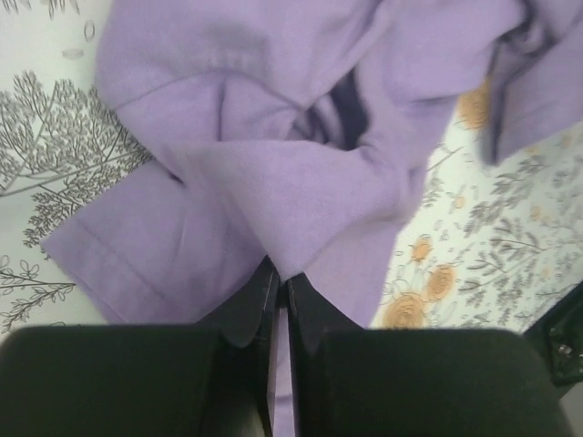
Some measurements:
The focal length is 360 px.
### What's the distance from my viewpoint to the t-shirt near [300, 181]?
From the viewpoint of this photo, the t-shirt near [300, 181] is 133mm away.

### which is nearer, pixel [431, 171] or pixel [228, 83]
Looking at pixel [431, 171] and pixel [228, 83], what sits nearer the lens is pixel [228, 83].

### Let me know the depth of pixel [522, 350].
Pixel [522, 350] appears at a camera distance of 34mm.

### Range to pixel [475, 156]?
Seen from the camera, pixel [475, 156] lies at a depth of 267mm.

